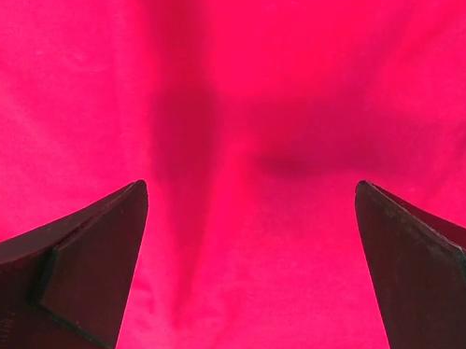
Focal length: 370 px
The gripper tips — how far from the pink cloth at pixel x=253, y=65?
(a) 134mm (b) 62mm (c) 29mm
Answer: b
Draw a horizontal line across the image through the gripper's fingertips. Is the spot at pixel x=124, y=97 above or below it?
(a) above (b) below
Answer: a
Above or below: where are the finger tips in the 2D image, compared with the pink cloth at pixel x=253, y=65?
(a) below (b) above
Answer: a
